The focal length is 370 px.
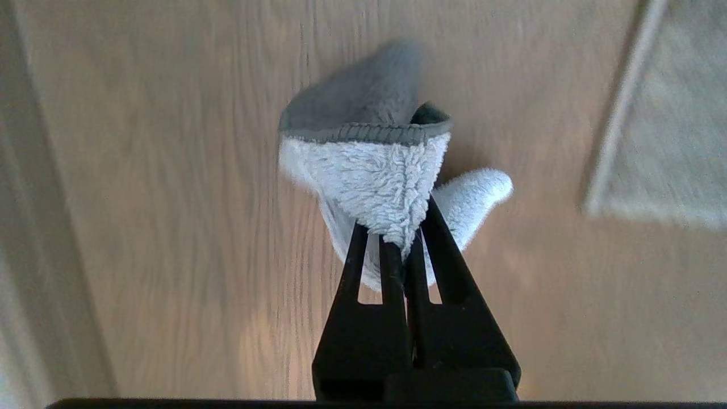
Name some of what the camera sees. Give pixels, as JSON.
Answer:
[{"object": "cloth", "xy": [375, 175]}]

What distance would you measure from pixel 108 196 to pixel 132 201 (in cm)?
1.8

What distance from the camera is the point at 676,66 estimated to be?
0.751 ft

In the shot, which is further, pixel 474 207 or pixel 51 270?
pixel 51 270

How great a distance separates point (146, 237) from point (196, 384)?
0.168 m

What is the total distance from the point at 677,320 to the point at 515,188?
0.208m

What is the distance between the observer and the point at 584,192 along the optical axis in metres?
0.273

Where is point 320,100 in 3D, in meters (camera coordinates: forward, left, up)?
(0.238, 0.028, 0.072)

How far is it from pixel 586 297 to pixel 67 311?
0.437 m

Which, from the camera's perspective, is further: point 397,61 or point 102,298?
point 102,298

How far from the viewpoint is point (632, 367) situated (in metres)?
0.352

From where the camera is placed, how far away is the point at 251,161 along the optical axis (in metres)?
0.267

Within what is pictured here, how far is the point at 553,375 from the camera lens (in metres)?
0.360

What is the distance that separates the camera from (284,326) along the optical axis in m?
0.336

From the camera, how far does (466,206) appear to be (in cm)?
19.7

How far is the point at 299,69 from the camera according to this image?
24.0 centimetres

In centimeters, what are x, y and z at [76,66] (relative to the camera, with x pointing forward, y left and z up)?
(23.9, 18.6, 9.5)
